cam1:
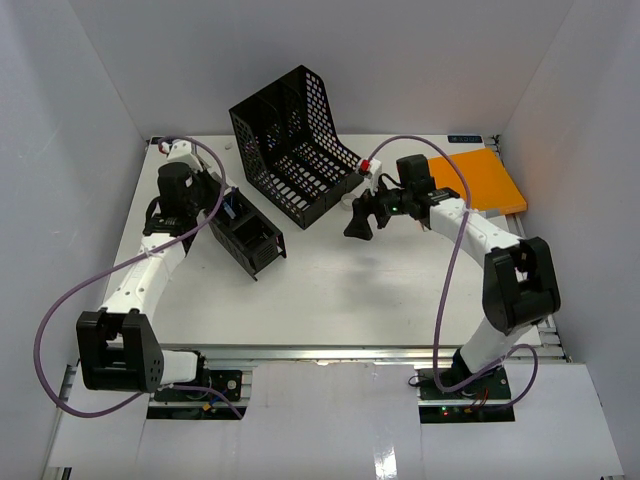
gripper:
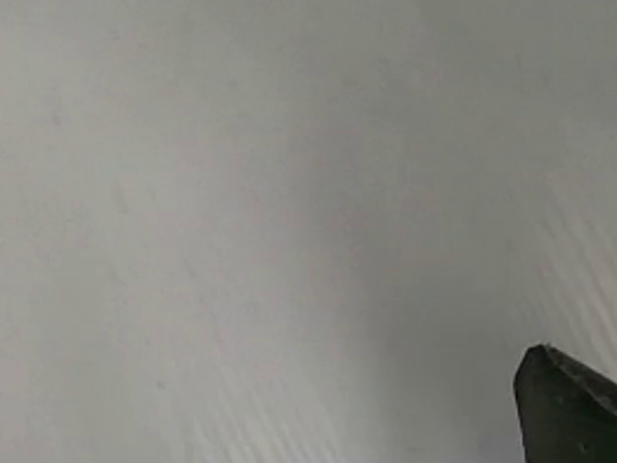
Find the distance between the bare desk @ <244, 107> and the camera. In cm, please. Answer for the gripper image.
29.6 centimeters
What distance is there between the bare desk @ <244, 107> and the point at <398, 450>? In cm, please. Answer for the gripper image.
11.6 centimeters
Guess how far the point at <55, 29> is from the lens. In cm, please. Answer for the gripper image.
31.8 centimeters
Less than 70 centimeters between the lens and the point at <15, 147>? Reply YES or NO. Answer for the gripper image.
YES
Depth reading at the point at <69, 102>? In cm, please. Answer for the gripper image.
31.2 centimeters
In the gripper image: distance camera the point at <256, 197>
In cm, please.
29.0 centimeters
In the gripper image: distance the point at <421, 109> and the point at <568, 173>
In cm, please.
4.7 centimeters
